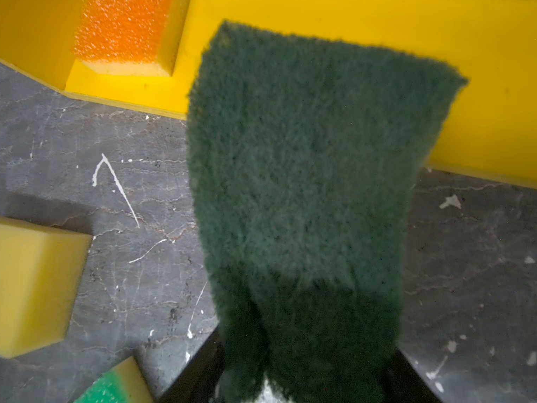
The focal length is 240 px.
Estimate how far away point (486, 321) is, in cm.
12.5
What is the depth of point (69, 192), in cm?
19.1
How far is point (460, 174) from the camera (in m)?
0.14
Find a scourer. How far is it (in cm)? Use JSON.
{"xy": [133, 17], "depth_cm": 16.5}
